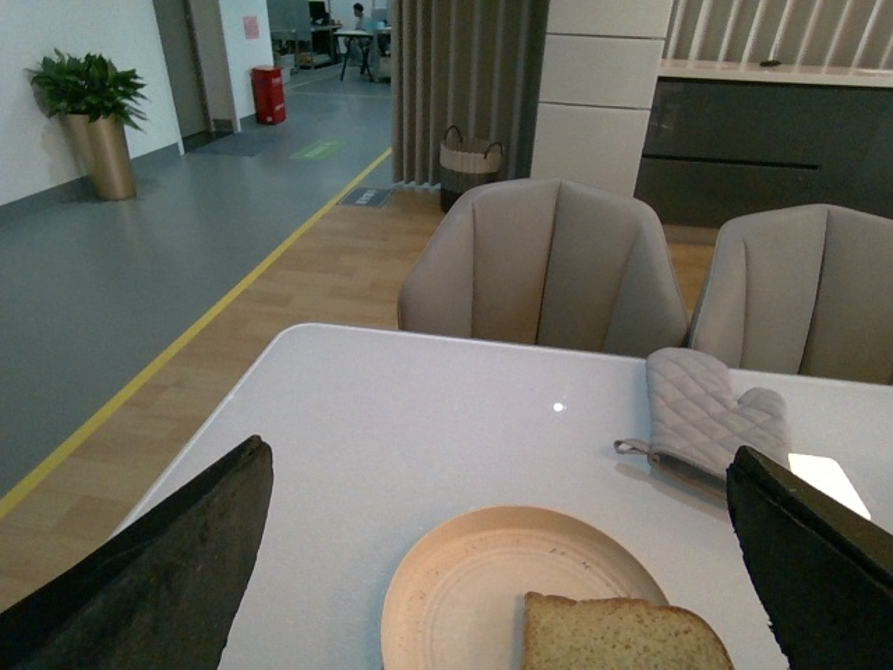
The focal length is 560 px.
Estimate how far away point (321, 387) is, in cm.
72.2
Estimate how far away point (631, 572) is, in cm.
45.4
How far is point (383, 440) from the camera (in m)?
0.635
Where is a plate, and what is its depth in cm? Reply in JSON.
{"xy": [461, 588], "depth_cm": 46.5}
